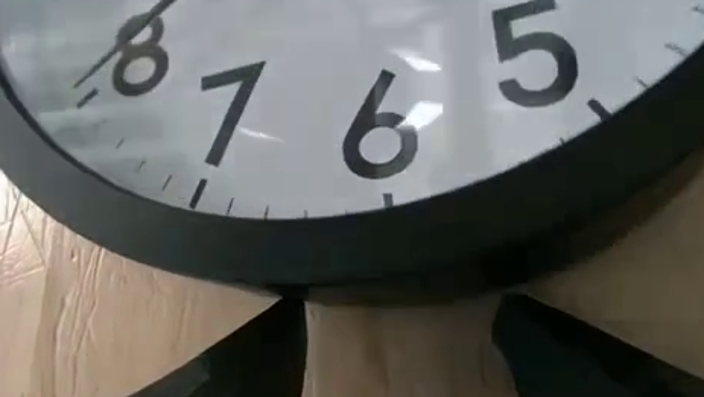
<question>Camera-to-surface at x=166, y=355 range? Round it. Use a full sentence.</question>
<answer>From the lens, the surface at x=166, y=355 is about 13 cm away.</answer>
<question>Calculate the distance from the surface at x=622, y=136 to the surface at x=187, y=347. Round it. Use a full sentence.</question>
<answer>Taking depth into account, the surface at x=622, y=136 and the surface at x=187, y=347 are 11 cm apart.</answer>
<question>distance from camera to the surface at x=2, y=260? Round it. Use a full sentence.</question>
<answer>The surface at x=2, y=260 appears at a camera distance of 15 cm.</answer>
<question>What's the additional depth of the surface at x=187, y=347 compared with the surface at x=619, y=160? Round it. Use a full sentence.</question>
<answer>The depth offset of the surface at x=187, y=347 relative to the surface at x=619, y=160 is 5 cm.</answer>
